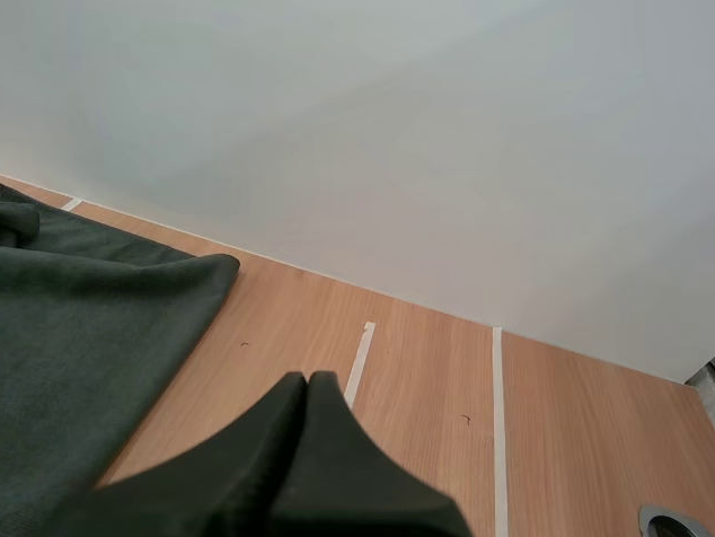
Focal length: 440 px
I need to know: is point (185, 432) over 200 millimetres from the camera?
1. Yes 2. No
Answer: 1. Yes
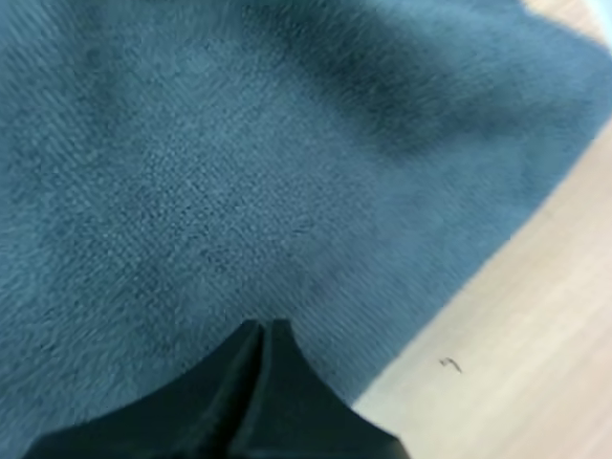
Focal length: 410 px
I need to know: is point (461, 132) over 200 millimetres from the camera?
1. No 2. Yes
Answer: 1. No
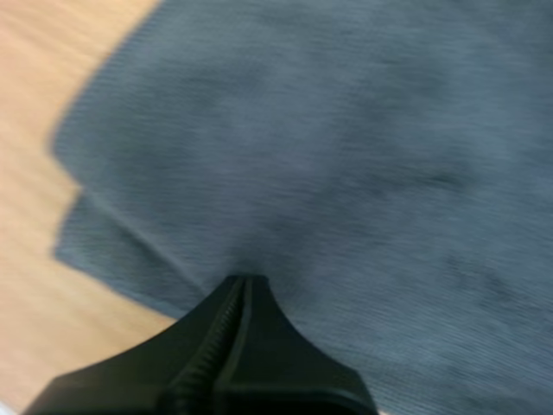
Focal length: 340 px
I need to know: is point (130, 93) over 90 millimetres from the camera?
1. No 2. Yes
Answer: 2. Yes
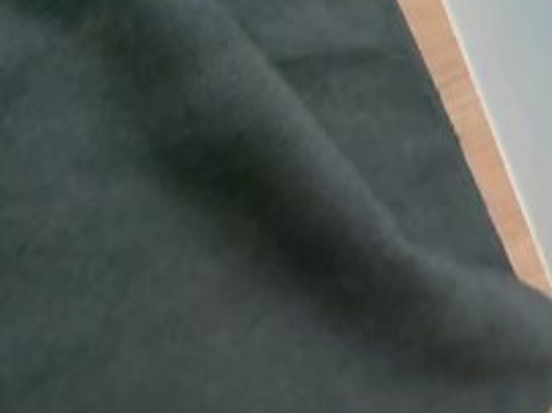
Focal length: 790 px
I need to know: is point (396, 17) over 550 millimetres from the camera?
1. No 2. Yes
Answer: 1. No
